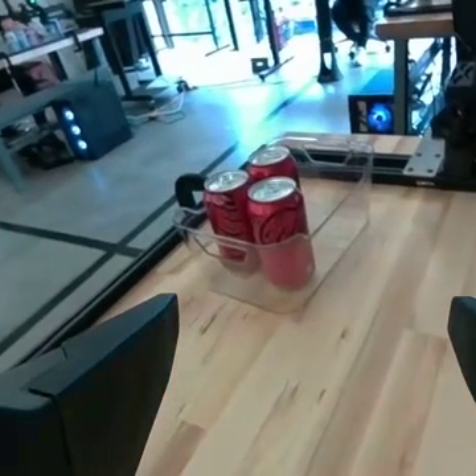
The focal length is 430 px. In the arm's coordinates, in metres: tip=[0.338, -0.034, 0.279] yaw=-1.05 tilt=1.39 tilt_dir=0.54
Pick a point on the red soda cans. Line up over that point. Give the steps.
Red soda cans: pixel (262, 228)
Where the gripper would land: below the picture
Gap right in the picture ~ -0.046 m
Gap up in the picture ~ 0.335 m
Picture right, in the arm's axes = (cos(yaw), sin(yaw)) = (cos(-1.05), sin(-1.05)) = (0.498, -0.867)
Picture up, in the arm's axes = (-sin(yaw), cos(yaw)) = (0.867, 0.498)
Move = gap right * picture right + gap up * picture up = -0.046 * (0.498, -0.867) + 0.335 * (0.867, 0.498) = (0.268, 0.207) m
Target = tip + move = (0.338, -0.034) + (0.268, 0.207) = (0.606, 0.173) m
Length of the move = sqrt(0.268**2 + 0.207**2) = 0.339 m
Lined up to begin with (within 0.02 m)? 0.339 >= 0.02, so no
